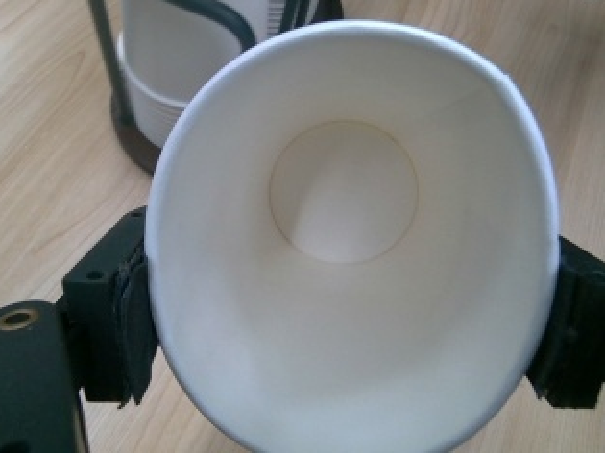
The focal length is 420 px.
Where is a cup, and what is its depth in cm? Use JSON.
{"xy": [352, 231], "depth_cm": 13.9}
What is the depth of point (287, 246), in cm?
14.1
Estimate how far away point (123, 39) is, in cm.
18.8
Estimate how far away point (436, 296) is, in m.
0.098
